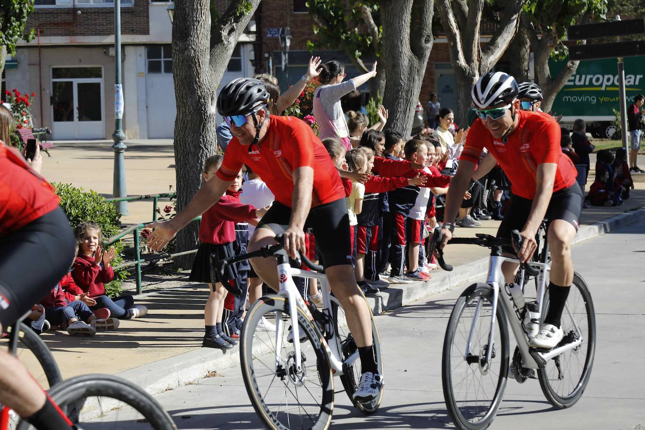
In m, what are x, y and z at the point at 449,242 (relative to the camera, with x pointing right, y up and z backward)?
(0.67, -0.14, -9.24)

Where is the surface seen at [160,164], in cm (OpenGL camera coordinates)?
(-461, 145, -5022)

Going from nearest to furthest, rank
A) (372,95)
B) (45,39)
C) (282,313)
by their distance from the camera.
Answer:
(282,313)
(372,95)
(45,39)

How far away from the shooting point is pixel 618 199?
3287cm

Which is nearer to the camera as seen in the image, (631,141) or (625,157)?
(625,157)

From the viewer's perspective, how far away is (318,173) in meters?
9.71

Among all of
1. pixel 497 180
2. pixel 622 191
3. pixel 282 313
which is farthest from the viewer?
pixel 622 191

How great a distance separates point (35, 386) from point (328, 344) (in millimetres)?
4143

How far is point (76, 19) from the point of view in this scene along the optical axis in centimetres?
7438

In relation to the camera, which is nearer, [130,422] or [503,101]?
[130,422]

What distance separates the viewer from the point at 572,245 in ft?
81.5

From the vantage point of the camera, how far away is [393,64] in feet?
91.3

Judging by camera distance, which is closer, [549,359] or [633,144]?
[549,359]

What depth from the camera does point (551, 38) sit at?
149 feet

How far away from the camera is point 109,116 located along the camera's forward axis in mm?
76357

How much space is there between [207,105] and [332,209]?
9.31 m

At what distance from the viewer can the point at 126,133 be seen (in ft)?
251

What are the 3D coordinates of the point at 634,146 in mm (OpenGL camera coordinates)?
(7834, 1713, -44294)

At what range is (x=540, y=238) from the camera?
12796mm

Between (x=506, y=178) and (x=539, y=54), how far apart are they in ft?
73.0

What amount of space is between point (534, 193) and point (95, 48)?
6634 cm

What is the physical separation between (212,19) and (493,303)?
12546 millimetres

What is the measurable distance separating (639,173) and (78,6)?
35.8 m
